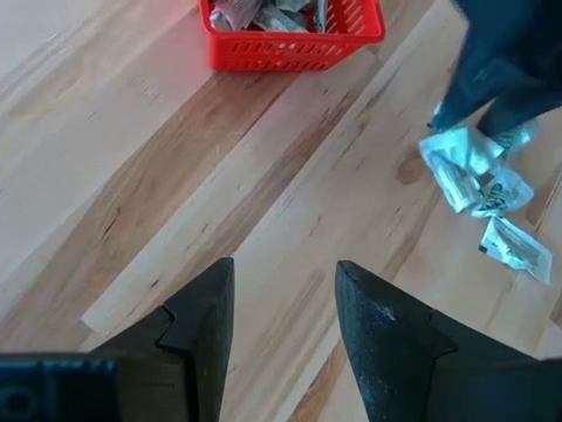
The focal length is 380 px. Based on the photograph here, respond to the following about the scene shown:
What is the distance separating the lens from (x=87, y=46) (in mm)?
237

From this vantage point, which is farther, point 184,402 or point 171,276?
point 171,276

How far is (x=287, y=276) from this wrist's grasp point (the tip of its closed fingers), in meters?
0.137

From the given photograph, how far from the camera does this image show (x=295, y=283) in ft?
0.804

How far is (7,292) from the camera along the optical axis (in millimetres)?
194

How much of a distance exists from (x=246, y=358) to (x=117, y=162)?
142 millimetres

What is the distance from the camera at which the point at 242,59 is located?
0.797 ft

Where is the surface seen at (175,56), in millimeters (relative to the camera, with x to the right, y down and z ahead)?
(-72, -105, 254)

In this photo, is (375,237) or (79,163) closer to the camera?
(79,163)

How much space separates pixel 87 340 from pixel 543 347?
318mm

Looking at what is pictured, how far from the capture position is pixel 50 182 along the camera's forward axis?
8.37 inches

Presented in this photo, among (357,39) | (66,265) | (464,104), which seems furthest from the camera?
(464,104)

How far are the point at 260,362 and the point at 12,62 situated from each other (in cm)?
23.7

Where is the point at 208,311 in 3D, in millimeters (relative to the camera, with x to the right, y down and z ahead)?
(-15, 20, 76)

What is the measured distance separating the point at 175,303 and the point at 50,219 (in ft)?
0.565

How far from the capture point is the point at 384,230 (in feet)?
0.899

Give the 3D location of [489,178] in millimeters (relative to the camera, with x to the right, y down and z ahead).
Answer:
(163, -25, 307)

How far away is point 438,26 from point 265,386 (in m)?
0.320

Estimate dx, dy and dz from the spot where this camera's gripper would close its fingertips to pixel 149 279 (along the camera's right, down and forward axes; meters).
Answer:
(-0.080, 0.020, 0.108)

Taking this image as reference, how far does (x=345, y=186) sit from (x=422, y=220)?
0.210 feet

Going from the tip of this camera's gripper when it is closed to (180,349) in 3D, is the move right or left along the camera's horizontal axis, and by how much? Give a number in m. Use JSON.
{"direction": "left", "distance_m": 0.019}

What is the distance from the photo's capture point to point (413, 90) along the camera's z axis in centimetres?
31.1

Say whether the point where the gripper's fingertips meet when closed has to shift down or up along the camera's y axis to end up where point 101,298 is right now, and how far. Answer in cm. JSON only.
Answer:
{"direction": "down", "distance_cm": 2.9}

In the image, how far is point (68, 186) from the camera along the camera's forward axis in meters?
0.215

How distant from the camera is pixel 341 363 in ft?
0.796

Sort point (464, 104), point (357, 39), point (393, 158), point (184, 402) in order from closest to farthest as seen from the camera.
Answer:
1. point (184, 402)
2. point (357, 39)
3. point (464, 104)
4. point (393, 158)
